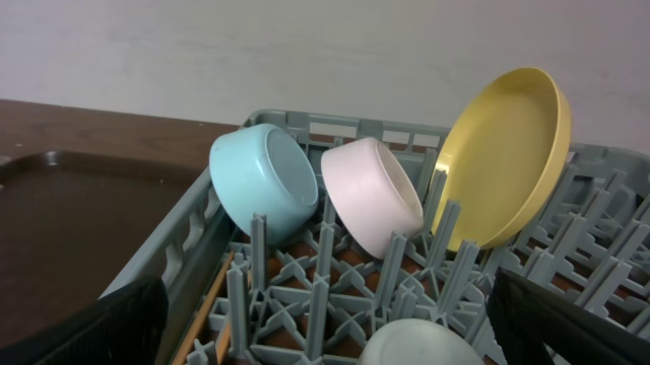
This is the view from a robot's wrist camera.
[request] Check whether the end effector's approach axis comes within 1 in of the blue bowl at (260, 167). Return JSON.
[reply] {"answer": false}
